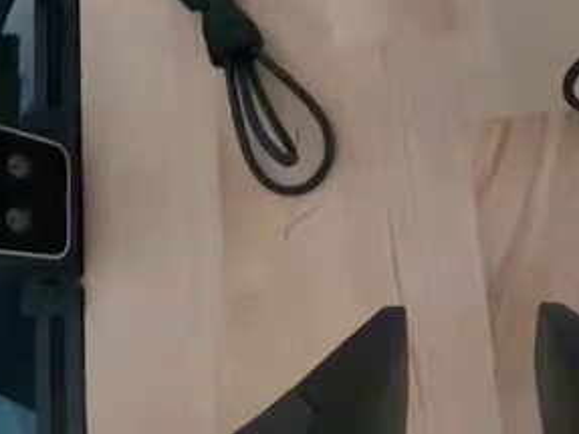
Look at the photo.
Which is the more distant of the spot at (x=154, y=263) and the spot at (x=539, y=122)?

the spot at (x=154, y=263)

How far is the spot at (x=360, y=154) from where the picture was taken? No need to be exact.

23 cm

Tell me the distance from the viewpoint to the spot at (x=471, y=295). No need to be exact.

21 cm

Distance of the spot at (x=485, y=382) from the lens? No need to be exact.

20 cm

